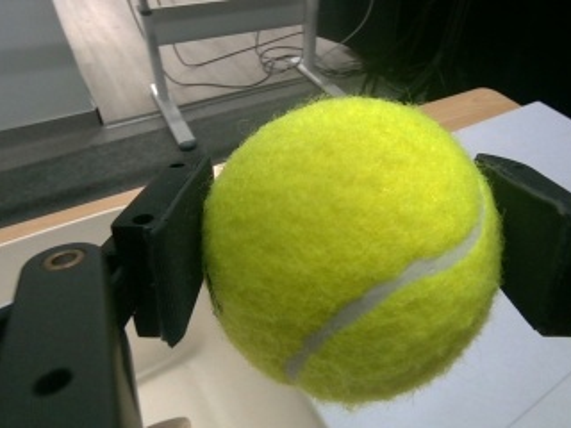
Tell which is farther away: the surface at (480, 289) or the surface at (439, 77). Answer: The surface at (439, 77) is the more distant one.
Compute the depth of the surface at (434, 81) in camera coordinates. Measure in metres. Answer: About 1.57 meters from the camera.
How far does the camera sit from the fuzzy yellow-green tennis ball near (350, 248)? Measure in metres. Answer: The fuzzy yellow-green tennis ball near (350, 248) sits about 0.06 meters away.
